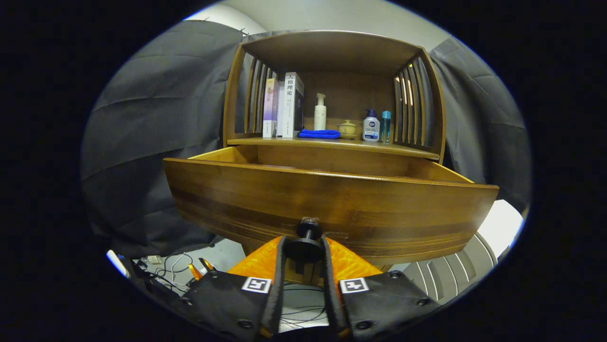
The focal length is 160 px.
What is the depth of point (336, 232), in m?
0.149
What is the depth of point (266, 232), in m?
0.170
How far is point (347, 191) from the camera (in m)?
0.132
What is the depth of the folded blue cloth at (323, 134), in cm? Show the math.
Physical size ≈ 13.9 cm
Edge pixels: (298, 134), (340, 134)
Size in pixels = 340 − 298 = 42 px
Depth = focal length × physical size ÷ size in pixels = 160 × 13.9 ÷ 42 = 53.0 cm
